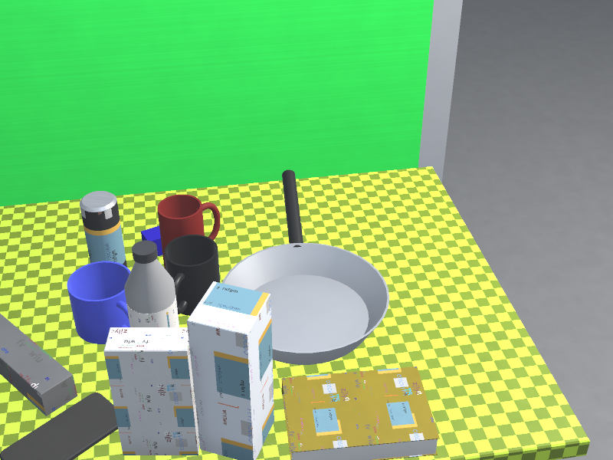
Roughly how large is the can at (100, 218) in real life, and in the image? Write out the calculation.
Actual size ≈ 10.5 cm
Edges: (96, 191), (107, 260)
Size in the image = √((107 − 96)² + (260 − 191)²) = 70 px
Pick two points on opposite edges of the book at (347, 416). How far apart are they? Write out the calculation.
Actual size ≈ 17.7 cm
Edges: (286, 422), (430, 410)
Size in the image = √((430 − 286)² + (422 − 410)²) = 144 px
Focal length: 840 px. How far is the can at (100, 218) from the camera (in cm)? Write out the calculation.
Distance from the camera = focal length × actual size / size in the image = 840 × 10.5 / 70 = 126.0 cm
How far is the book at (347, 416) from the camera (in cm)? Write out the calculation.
Distance from the camera = focal length × actual size / size in the image = 840 × 17.7 / 144 = 103.2 cm
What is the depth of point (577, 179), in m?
2.857
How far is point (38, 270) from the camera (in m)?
1.302
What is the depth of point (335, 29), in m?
1.483
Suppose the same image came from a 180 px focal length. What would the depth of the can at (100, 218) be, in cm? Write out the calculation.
Distance from the camera = focal length × actual size / size in the image = 180 × 10.5 / 70 = 27.0 cm
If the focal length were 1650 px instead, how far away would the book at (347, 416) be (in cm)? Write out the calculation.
Distance from the camera = focal length × actual size / size in the image = 1650 × 17.7 / 144 = 202.8 cm
